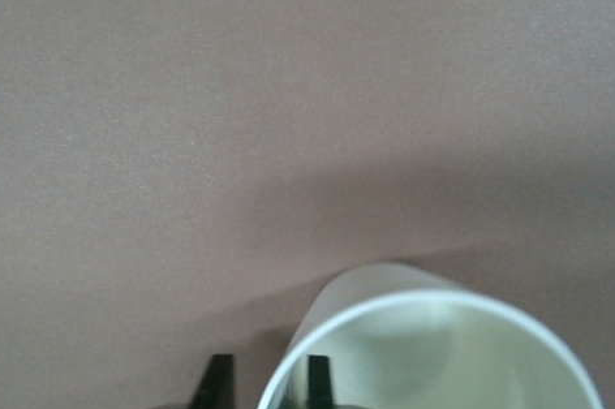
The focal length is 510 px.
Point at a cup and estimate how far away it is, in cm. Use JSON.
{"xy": [424, 351], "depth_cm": 18.4}
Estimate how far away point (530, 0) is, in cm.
17.8
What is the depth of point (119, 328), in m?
0.193
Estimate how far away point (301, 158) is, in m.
0.185
